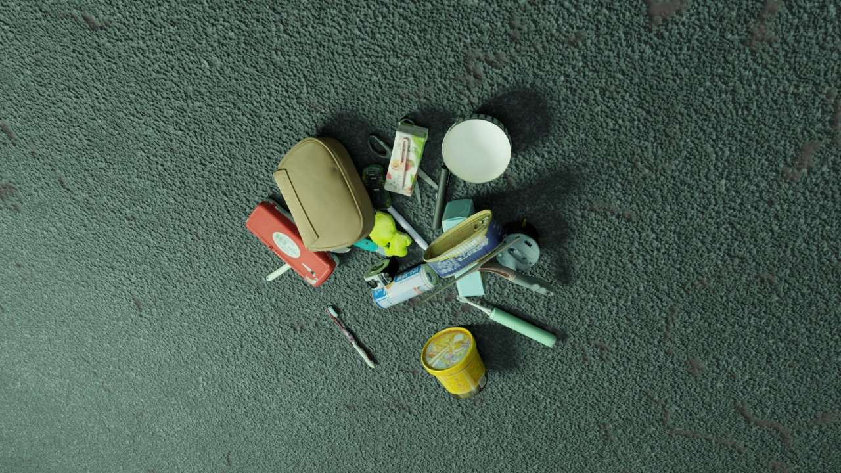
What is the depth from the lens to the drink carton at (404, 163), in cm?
105.9
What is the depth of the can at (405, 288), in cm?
121.8
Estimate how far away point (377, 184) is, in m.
1.101
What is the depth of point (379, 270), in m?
1.191
